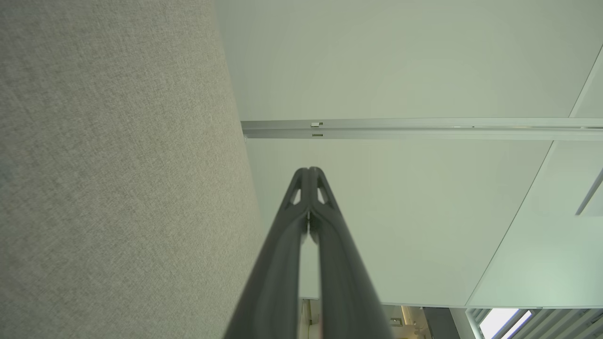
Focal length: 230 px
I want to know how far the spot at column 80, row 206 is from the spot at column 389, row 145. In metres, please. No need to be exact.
around 0.69 metres
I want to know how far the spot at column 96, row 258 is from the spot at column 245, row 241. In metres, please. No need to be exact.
around 0.27 metres
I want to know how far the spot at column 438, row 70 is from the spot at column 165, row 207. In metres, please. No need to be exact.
around 0.64 metres
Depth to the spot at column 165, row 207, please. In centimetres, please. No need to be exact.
around 21 centimetres
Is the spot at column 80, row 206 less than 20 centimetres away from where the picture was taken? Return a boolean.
true
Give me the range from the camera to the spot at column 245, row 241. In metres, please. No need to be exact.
around 0.41 metres
